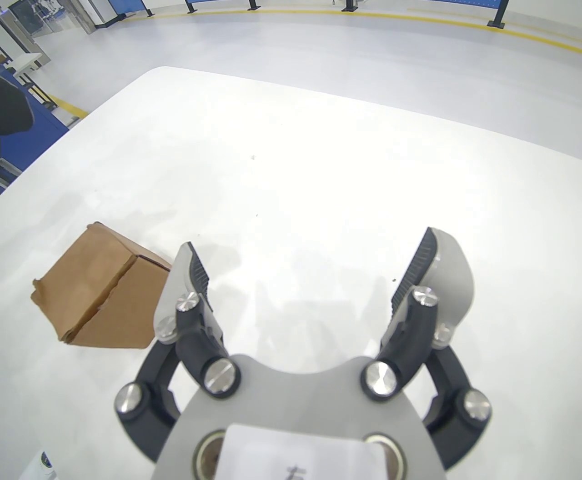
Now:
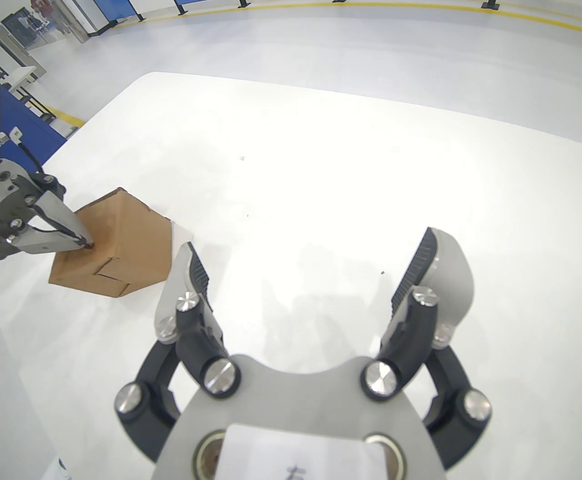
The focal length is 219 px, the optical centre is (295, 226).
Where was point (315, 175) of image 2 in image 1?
[317, 180]
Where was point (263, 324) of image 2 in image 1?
[258, 327]
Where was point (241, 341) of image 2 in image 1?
[235, 342]
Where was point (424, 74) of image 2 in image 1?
[427, 87]
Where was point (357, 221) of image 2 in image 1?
[357, 229]
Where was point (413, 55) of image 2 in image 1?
[417, 67]
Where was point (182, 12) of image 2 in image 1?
[191, 11]
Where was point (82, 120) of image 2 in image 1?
[85, 111]
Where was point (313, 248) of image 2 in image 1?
[311, 253]
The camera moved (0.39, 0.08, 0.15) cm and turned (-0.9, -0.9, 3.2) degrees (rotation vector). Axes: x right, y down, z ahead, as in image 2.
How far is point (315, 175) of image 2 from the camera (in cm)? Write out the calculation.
In image 1: (317, 180)
Lens distortion: small
Corrected for the turn = (317, 180) rotated by (0.9, 0.9, -3.2) degrees = (318, 175)
Shift in x = 318 - 315 = 3 px, too small to triangulate
Depth by eye ≈ 28.4 cm
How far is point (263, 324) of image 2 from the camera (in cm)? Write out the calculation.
In image 1: (258, 327)
Lens distortion: small
Corrected for the turn = (258, 327) rotated by (0.9, 0.9, -3.2) degrees = (267, 324)
Shift in x = 267 - 263 = 4 px, too small to triangulate
Depth by eye ≈ 20.8 cm
